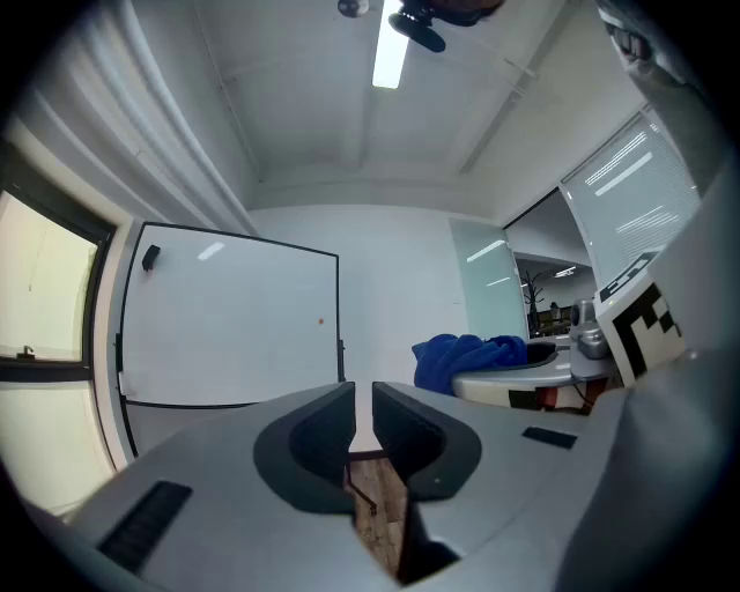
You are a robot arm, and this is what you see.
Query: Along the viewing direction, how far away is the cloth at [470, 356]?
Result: 136 millimeters.
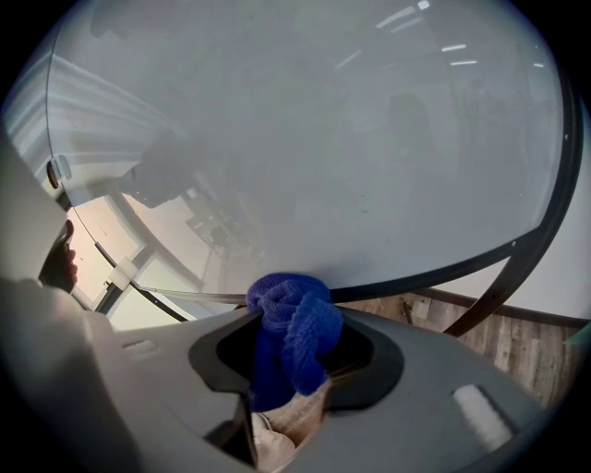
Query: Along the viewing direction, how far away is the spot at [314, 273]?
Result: 104 millimeters.
